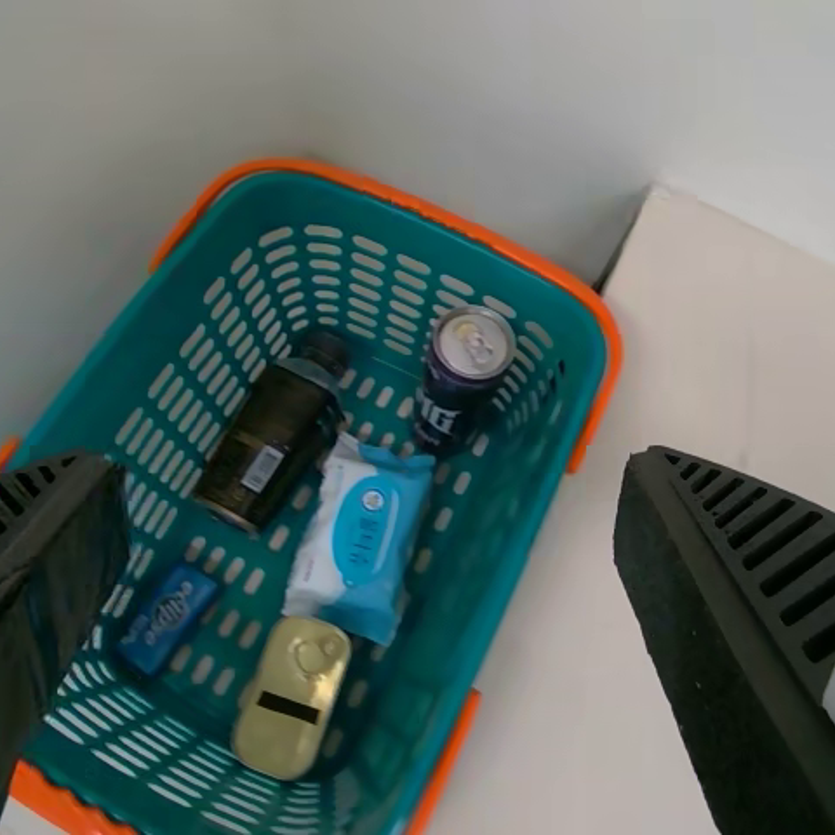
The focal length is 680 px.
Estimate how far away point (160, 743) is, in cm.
40.9
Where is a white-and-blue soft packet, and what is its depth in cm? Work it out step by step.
Pixel: (359, 538)
Edge pixels: (336, 624), (387, 451)
Apparent size = sqrt((387 - 336)^2 + (624 - 451)^2) = 180 px
Real size ≈ 13.7 cm
Depth = focal length * real size / apparent size = 680 * 13.7 / 180 = 51.8 cm
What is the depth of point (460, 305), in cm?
49.7
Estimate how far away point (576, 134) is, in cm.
51.4
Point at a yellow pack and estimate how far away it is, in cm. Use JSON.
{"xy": [293, 700], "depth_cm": 45.1}
